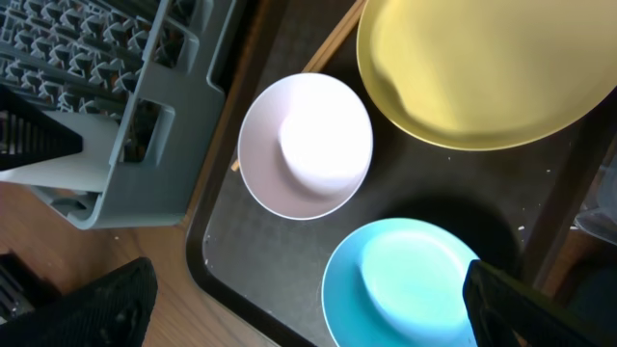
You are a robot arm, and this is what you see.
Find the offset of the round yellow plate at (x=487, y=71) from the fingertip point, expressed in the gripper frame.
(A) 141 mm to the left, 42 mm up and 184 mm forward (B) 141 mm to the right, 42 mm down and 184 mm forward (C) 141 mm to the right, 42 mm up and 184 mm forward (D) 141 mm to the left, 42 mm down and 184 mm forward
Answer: C
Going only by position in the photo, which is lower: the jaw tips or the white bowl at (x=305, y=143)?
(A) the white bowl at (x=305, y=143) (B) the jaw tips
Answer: B
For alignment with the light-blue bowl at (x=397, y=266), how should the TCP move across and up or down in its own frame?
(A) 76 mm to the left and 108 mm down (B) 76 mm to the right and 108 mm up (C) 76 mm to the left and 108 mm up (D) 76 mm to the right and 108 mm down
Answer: D
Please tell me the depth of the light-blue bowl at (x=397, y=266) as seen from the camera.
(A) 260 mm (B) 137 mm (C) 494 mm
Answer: A
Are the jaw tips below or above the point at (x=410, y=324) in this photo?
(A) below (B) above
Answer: B
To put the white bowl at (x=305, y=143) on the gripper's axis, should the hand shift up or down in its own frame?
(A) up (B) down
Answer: B
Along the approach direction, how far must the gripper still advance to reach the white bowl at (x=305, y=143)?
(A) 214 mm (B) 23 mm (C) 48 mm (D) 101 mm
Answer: A
